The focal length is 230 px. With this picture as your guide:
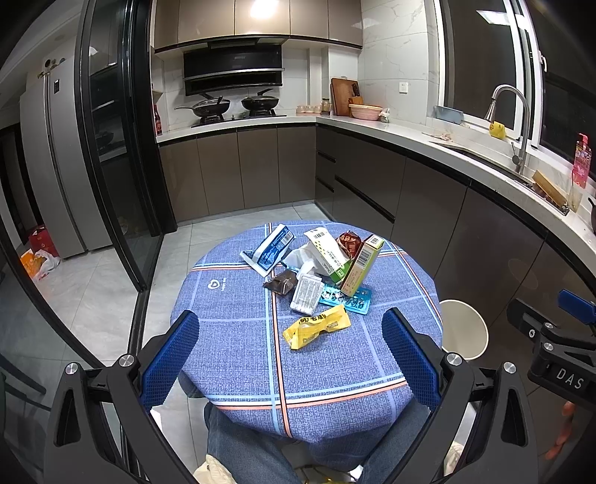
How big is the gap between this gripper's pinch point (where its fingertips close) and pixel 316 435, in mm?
240

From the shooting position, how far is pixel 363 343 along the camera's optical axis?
354 millimetres

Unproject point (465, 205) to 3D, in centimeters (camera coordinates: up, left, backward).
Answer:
(15.8, -60.3, -61.9)

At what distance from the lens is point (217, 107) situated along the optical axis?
1521 mm

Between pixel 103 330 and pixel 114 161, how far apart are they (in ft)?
3.452

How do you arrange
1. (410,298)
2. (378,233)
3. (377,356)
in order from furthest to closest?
(378,233), (410,298), (377,356)

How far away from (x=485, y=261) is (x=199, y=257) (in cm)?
158.3

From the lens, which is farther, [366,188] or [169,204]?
[169,204]

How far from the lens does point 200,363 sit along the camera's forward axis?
0.319 m

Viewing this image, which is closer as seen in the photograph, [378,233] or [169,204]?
[378,233]

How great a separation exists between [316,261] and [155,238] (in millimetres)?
1567

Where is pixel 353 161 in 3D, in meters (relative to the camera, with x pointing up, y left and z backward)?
(0.548, -0.371, -1.291)

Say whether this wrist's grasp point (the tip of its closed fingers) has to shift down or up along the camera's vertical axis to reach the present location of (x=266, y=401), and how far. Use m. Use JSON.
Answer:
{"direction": "down", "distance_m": 0.181}

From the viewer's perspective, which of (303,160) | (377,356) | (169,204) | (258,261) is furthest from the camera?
(303,160)

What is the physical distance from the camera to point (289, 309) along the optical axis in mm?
420

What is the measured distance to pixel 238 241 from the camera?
60.4cm

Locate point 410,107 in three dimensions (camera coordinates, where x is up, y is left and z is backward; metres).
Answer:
(1.058, -0.869, -1.283)

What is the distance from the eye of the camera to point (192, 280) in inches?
18.81

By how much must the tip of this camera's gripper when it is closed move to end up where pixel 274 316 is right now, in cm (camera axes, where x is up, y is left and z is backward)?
(-8.6, 3.3, -27.7)

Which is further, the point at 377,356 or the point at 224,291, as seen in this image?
the point at 224,291

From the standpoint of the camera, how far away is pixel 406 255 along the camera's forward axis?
539mm

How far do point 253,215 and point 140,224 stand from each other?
95.5 centimetres

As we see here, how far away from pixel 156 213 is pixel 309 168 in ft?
4.384

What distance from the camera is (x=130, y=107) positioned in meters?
1.048

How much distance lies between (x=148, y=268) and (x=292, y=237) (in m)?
1.226

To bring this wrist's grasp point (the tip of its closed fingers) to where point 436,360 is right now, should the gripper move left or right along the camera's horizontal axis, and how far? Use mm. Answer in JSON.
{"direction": "right", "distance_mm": 53}

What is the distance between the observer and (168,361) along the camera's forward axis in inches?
3.05
